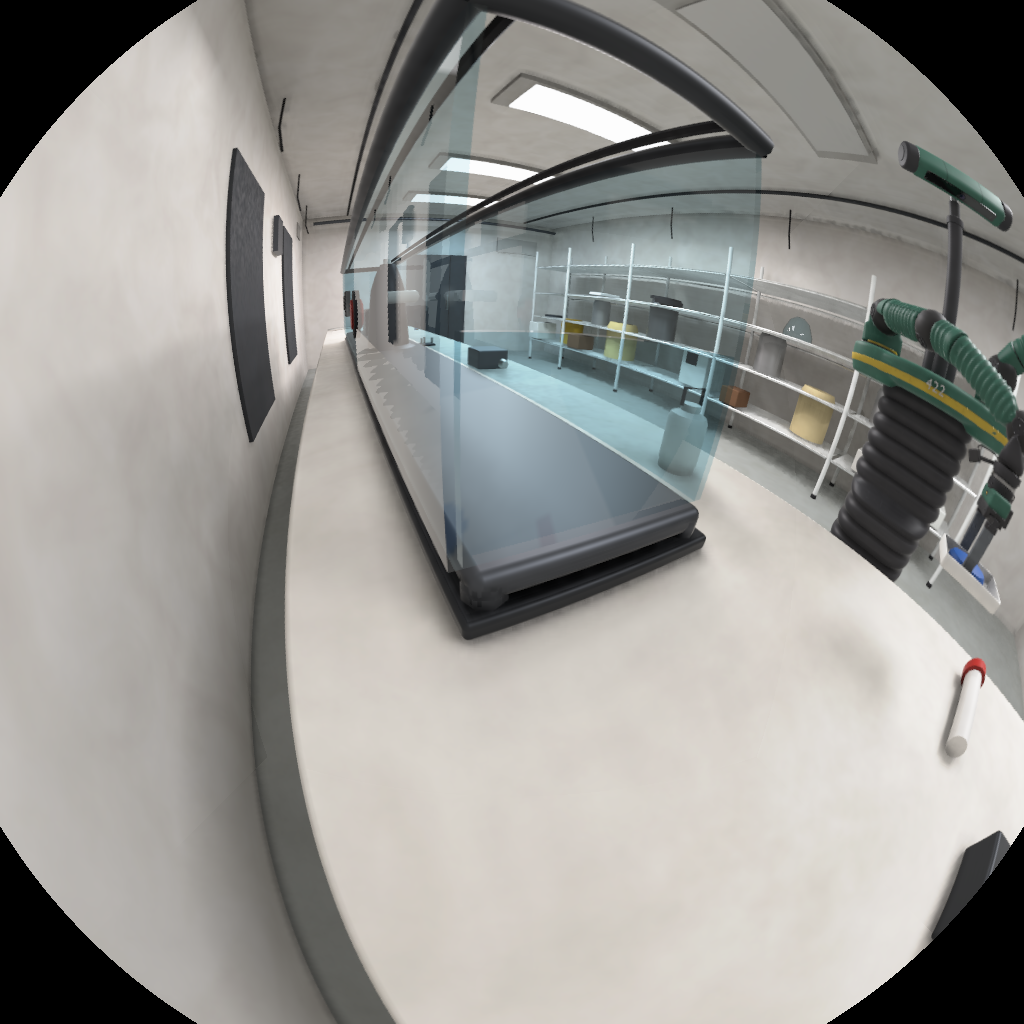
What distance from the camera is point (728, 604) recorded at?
1.736 ft

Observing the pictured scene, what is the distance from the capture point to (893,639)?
1.356 feet

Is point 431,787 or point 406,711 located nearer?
point 431,787

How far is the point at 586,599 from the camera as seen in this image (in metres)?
0.538

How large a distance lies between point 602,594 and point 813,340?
4872 mm

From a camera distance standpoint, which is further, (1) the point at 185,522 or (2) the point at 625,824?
(1) the point at 185,522

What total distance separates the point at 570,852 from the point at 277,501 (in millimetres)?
2650

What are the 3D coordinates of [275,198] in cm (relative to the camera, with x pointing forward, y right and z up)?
(210.5, -239.6, 317.6)

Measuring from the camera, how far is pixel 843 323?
254.8 centimetres

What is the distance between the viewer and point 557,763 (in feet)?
1.062

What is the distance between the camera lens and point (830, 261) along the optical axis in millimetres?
2349

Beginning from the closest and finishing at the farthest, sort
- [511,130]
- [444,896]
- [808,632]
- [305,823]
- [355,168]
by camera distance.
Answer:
[444,896] → [808,632] → [305,823] → [511,130] → [355,168]

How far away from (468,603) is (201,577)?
1157 mm

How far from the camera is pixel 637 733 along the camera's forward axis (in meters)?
0.352

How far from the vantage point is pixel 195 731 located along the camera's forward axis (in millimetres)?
585

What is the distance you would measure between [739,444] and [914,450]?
381.5 centimetres

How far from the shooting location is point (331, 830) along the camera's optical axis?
0.229 meters

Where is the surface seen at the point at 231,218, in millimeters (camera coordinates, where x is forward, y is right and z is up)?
(1091, -1561, 1633)

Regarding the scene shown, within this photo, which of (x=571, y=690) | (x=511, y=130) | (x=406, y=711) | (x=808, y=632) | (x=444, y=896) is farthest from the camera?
(x=511, y=130)

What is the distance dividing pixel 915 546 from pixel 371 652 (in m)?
1.297

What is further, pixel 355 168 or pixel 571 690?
pixel 355 168

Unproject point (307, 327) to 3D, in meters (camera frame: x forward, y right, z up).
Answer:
(5.797, -4.094, 3.694)

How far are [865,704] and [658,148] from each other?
1.069 m
